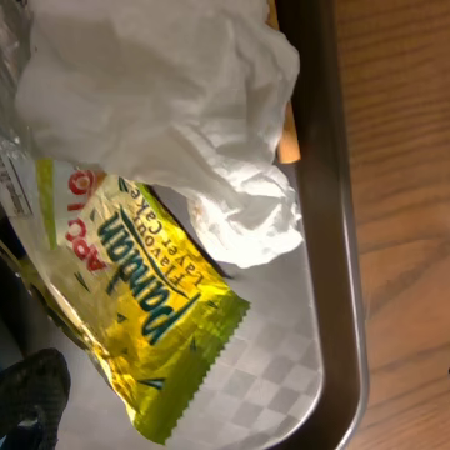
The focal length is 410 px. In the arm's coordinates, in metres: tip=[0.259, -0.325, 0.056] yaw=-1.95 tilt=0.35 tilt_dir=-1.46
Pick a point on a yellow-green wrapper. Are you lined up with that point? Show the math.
Yellow-green wrapper: pixel (151, 294)
Going straight down, the gripper lands at: (214, 285)
Error right in the picture ~ -0.021 m
Error up in the picture ~ 0.004 m
Picture right, in the arm's axes = (cos(yaw), sin(yaw)) = (cos(-1.95), sin(-1.95)) = (-0.370, -0.929)
Picture up, in the arm's axes = (-sin(yaw), cos(yaw)) = (0.929, -0.370)
Move = error right * picture right + error up * picture up = -0.021 * (-0.370, -0.929) + 0.004 * (0.929, -0.370) = (0.011, 0.018) m
Goal = tip + move = (0.259, -0.325) + (0.011, 0.018) = (0.270, -0.307) m
Distance to move = sqrt(0.011**2 + 0.018**2) = 0.021 m
Lined up (within 0.02 m)? 0.021 >= 0.02, so no
